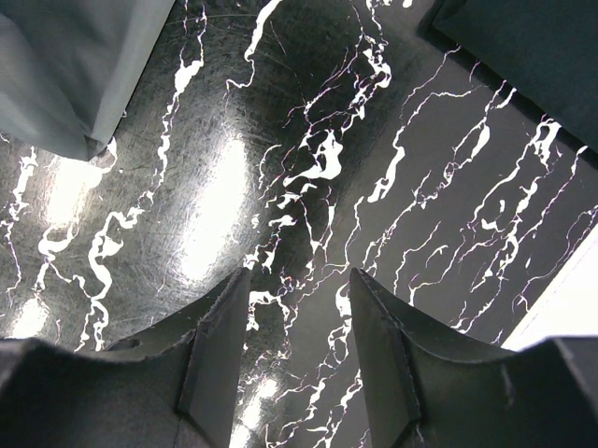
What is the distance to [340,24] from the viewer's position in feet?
0.88

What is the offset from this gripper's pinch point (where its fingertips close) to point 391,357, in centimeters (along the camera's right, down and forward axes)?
(2.2, 1.0, -6.8)

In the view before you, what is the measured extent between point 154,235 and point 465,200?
10.74 inches

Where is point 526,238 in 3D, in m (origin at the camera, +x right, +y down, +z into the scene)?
(0.210, 0.010, 0.341)

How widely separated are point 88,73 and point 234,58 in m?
0.11

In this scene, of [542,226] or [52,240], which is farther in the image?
[542,226]

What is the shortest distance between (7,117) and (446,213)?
0.35 meters

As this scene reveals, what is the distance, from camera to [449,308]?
1.187 feet

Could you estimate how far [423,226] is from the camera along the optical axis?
32.8 cm

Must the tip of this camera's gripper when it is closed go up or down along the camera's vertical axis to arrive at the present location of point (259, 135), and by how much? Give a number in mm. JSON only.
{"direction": "up", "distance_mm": 92}

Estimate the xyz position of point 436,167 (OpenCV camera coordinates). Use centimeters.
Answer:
(11.4, -5.1, 31.0)

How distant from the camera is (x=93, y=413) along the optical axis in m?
0.04

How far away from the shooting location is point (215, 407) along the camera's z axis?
9.1 centimetres

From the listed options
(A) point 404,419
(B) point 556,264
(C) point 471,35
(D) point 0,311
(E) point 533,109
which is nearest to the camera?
(A) point 404,419

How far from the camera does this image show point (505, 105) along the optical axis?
29.7cm

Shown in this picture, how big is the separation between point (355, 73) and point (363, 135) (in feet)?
0.16

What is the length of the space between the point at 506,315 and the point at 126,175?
381 millimetres

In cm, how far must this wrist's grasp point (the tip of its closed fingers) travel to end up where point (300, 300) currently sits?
20.1

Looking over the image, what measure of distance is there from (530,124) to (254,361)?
33.1 cm

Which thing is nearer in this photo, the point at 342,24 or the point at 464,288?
the point at 342,24

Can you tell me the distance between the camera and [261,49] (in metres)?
0.27

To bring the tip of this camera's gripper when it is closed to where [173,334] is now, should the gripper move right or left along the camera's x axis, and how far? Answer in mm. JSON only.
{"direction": "left", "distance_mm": 27}

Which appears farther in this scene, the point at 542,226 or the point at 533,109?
the point at 542,226

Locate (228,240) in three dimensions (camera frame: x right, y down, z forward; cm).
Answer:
(-6.5, 1.1, 31.8)

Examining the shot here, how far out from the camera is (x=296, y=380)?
37.8 cm

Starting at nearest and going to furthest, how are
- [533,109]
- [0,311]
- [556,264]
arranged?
[533,109] → [0,311] → [556,264]

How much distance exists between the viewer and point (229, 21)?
0.855ft
